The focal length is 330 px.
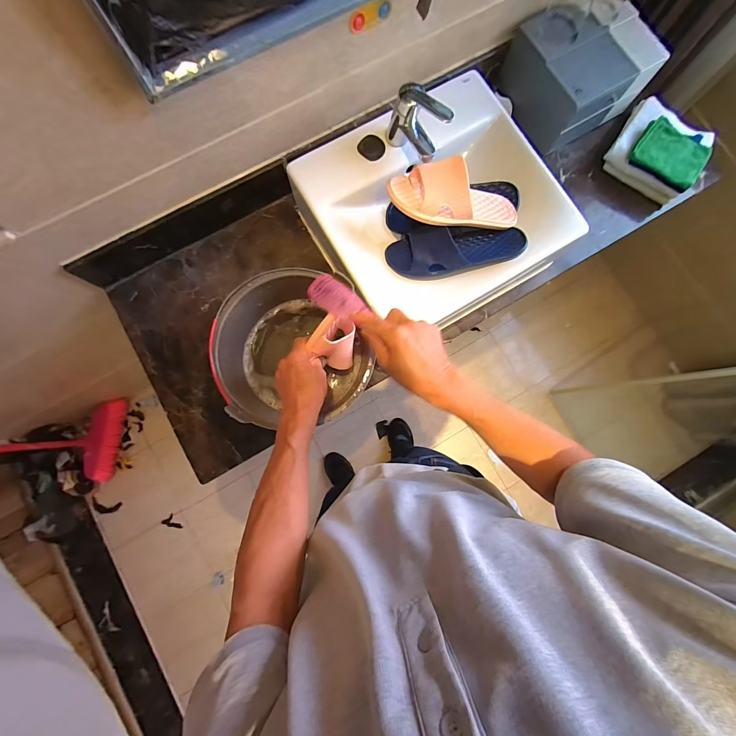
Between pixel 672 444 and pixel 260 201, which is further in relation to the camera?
pixel 672 444

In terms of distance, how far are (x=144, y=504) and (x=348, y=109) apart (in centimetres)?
163.0

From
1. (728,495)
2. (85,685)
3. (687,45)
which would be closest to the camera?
(687,45)

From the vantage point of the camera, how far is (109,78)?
431 millimetres

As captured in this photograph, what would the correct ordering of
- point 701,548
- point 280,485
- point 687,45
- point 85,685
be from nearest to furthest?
point 701,548, point 280,485, point 687,45, point 85,685

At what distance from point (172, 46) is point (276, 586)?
658 millimetres

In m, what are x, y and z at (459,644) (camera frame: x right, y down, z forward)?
(0.055, 0.167, 0.196)

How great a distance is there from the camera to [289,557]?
0.375 m

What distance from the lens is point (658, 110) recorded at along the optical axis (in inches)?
26.71

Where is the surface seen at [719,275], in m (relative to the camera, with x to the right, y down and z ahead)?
(1.067, -0.280, 0.988)

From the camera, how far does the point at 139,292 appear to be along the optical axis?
2.518 feet

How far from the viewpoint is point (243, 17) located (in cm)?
41.9

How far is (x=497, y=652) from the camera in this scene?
17.7 cm

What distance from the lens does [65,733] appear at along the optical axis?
3.044ft

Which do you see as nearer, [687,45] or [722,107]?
[687,45]

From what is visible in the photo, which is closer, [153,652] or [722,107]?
[722,107]

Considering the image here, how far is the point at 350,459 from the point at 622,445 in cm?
118.9

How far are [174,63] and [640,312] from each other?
5.186 ft

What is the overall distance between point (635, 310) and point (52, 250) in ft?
6.667

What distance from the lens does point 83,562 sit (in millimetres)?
1380

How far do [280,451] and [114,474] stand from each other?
145.8 centimetres

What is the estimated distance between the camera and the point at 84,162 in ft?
1.664

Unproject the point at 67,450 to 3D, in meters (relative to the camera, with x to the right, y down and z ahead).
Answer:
(-1.269, 0.348, 1.373)
